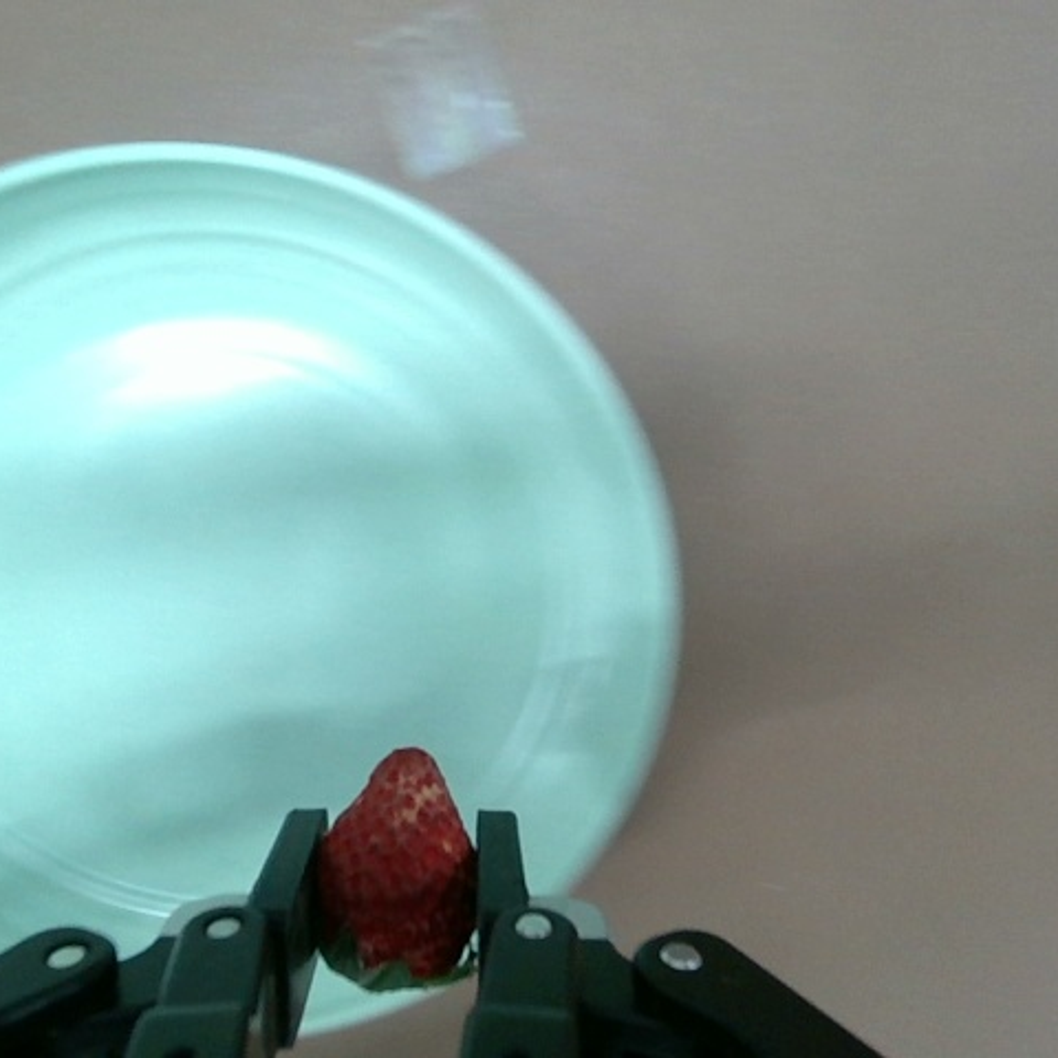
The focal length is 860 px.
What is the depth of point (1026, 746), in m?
0.231
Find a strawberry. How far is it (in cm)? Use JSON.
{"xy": [397, 854], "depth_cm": 13.2}
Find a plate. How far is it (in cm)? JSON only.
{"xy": [184, 483], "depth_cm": 19.3}
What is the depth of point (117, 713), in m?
0.203
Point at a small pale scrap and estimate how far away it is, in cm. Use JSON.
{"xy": [448, 100], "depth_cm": 18.4}
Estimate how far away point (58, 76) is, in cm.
17.7
